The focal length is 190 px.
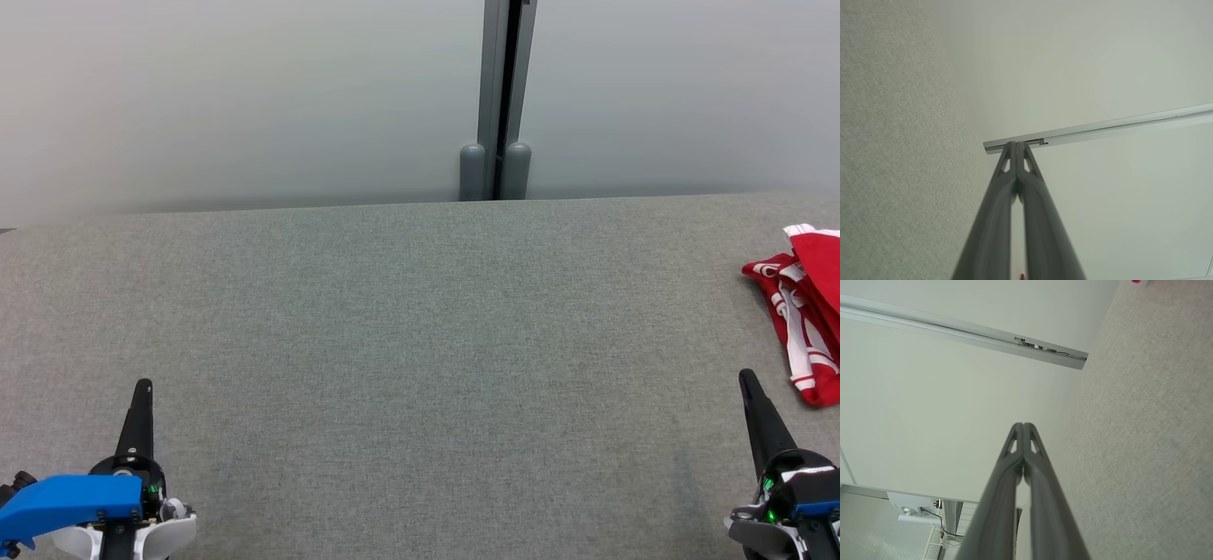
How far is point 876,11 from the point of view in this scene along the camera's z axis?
19.0 cm

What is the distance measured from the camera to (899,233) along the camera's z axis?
0.18 metres

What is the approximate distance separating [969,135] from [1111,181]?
689mm

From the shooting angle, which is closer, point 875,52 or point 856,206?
point 856,206

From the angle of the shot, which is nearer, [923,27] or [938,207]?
[938,207]

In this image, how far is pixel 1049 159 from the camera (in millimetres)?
795

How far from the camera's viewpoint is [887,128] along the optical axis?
7.20 inches

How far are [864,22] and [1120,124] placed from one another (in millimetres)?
741

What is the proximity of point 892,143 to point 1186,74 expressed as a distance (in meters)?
0.81

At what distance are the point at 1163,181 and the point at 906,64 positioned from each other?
3.193ft

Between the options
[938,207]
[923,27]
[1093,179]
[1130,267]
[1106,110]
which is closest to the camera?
[938,207]

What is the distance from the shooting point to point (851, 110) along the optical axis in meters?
0.15

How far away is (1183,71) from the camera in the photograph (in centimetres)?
60.5

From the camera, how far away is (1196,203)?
83.0 cm

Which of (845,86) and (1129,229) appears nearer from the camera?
(845,86)

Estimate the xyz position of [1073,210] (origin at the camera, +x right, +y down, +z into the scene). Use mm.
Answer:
(226, 333, 919)

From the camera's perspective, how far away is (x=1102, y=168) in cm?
80.0

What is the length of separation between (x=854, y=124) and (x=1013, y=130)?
597 millimetres

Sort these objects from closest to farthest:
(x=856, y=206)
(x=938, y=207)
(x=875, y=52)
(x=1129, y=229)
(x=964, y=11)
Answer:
(x=856, y=206), (x=875, y=52), (x=938, y=207), (x=964, y=11), (x=1129, y=229)

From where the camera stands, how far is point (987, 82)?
2.164 feet

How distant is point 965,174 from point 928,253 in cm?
12.9

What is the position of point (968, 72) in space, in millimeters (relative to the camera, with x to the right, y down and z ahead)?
(-198, -236, 645)

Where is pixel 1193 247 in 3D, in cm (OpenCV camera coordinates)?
(82.6, 53.3, 93.3)
